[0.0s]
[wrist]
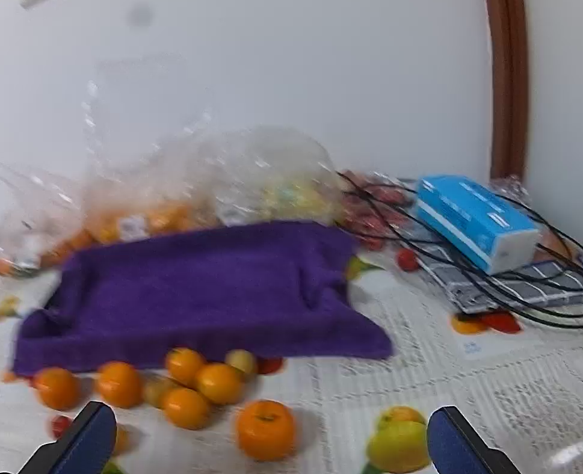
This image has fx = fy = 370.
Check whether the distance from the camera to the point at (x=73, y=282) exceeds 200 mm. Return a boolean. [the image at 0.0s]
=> true
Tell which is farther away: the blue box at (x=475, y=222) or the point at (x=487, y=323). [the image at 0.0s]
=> the blue box at (x=475, y=222)
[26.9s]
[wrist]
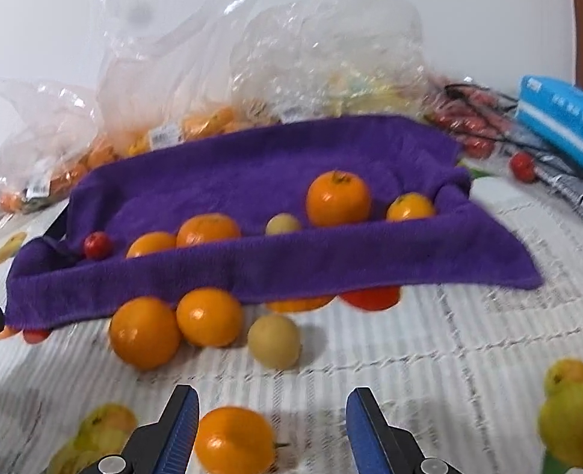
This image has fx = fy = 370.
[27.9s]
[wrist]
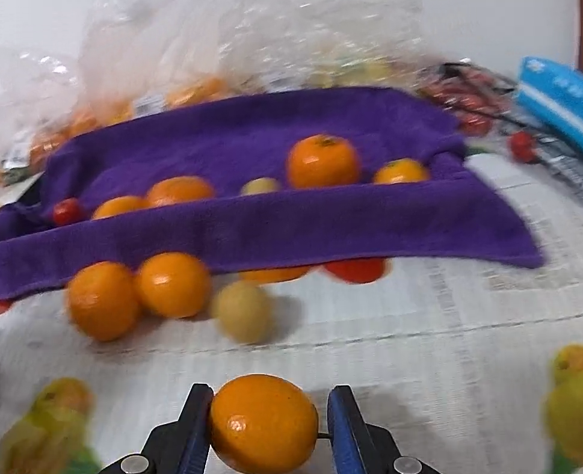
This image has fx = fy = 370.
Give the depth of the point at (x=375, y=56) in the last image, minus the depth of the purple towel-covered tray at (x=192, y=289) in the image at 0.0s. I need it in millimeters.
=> -101 mm
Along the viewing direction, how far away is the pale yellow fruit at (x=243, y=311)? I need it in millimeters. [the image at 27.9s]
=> approximately 149 mm
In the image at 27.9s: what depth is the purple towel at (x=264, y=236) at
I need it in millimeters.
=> approximately 189 mm
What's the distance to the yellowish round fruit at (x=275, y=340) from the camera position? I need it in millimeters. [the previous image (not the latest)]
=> approximately 168 mm
